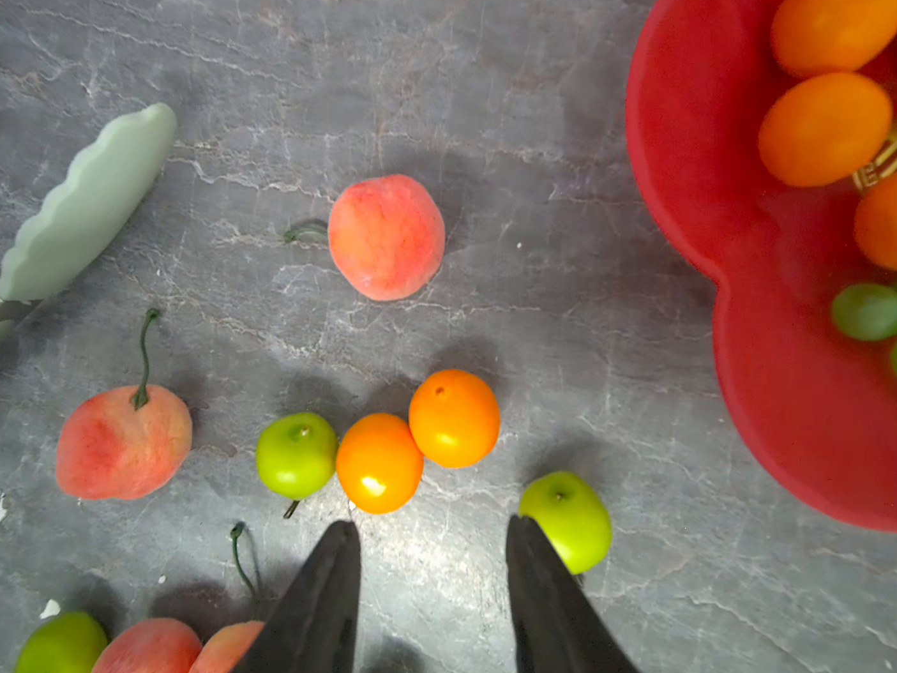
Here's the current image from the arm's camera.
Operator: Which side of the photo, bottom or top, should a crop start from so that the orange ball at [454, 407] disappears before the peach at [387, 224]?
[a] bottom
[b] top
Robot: a
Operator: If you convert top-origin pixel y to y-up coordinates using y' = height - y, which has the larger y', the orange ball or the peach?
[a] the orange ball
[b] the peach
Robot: b
